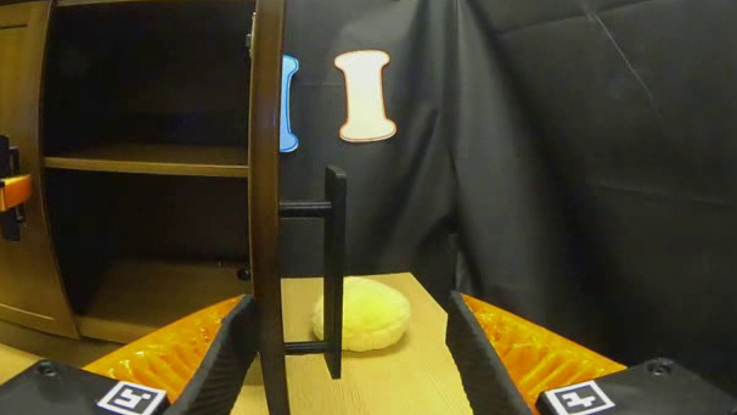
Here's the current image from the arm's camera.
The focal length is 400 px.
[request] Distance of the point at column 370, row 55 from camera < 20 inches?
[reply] no
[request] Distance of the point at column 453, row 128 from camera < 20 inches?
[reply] no
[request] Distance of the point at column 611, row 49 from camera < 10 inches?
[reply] no
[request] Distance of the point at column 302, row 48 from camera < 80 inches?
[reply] yes
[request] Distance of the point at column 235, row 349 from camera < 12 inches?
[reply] yes
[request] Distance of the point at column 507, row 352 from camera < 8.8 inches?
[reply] yes
